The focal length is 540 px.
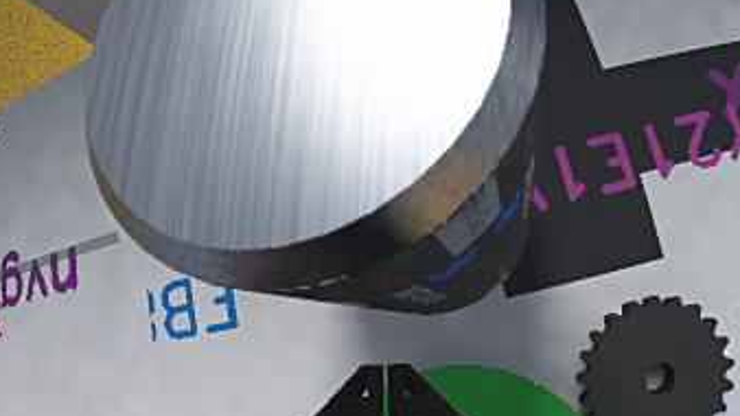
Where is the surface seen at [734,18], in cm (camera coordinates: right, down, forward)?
(13.5, -7.2, 16.1)

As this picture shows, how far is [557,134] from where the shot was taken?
0.561 ft

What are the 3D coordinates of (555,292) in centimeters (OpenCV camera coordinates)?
(5.8, 2.6, 16.1)

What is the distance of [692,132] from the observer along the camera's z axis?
15.8 centimetres

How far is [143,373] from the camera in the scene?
7.62 inches

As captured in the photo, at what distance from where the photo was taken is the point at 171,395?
0.188m

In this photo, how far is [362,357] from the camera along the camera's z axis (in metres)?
0.172

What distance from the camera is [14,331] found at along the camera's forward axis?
0.218 meters

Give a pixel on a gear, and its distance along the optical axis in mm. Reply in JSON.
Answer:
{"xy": [679, 386], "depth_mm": 133}

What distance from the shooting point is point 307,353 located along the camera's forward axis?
178 millimetres

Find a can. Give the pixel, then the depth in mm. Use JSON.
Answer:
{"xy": [327, 86], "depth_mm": 57}

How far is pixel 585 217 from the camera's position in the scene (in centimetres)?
16.3
